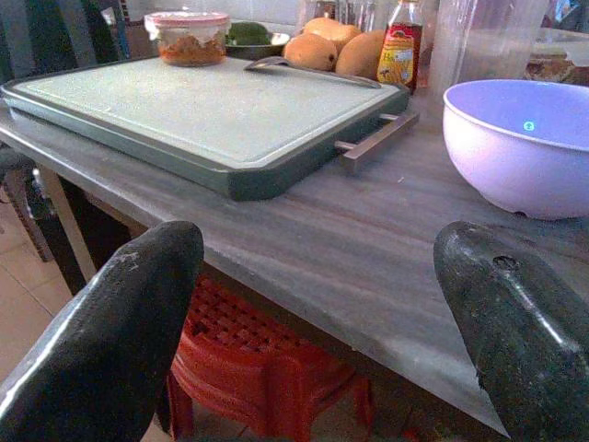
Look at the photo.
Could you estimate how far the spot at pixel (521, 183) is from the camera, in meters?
about 0.208 meters
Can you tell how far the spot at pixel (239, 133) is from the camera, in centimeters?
about 30.3 centimeters
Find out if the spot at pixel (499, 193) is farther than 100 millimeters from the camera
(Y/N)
Y
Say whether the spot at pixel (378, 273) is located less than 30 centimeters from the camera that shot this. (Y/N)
Y
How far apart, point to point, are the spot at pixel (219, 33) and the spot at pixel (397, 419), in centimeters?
about 84.7 centimeters
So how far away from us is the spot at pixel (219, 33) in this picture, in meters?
about 0.509 meters
